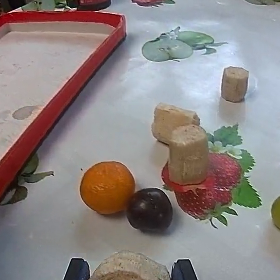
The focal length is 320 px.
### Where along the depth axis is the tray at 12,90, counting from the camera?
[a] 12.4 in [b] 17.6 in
[a]

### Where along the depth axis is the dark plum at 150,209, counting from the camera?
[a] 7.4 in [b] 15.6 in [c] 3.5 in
[a]

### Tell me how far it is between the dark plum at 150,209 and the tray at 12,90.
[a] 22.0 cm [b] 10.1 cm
[a]

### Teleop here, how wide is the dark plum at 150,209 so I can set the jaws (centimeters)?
2.8 cm.

